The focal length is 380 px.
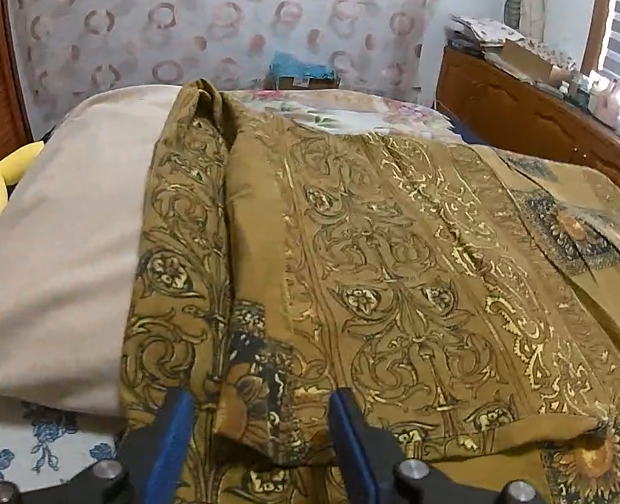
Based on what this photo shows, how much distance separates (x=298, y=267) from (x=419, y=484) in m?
0.12

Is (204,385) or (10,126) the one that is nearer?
(204,385)

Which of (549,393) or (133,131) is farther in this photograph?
(133,131)

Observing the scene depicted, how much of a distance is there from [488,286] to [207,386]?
0.16 meters

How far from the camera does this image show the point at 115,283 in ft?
0.42

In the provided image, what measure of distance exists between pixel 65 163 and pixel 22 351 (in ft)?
0.41

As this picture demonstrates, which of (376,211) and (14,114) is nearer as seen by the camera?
(376,211)

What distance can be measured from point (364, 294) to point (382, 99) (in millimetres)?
1409

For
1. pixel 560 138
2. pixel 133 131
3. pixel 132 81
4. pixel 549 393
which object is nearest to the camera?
pixel 549 393

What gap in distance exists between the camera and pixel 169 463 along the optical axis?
0.241ft

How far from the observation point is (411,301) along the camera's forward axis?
6.95 inches

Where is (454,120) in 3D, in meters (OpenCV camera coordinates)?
(0.619, -0.566, 1.437)

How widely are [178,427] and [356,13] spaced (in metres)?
2.15

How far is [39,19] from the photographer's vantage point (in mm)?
1240

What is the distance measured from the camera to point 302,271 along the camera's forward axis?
0.17m

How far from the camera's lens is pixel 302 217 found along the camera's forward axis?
7.82 inches

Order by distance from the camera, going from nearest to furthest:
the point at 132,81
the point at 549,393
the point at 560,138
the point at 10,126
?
the point at 549,393, the point at 10,126, the point at 560,138, the point at 132,81

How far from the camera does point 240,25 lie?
164.8cm

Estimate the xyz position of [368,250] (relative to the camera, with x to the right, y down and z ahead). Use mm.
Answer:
(32, -1, 201)

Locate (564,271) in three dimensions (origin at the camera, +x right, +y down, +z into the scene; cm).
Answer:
(18.5, 0.7, 22.5)

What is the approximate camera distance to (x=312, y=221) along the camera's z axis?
201 millimetres

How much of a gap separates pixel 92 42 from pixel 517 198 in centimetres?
199.0

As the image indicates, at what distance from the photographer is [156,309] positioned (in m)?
0.12
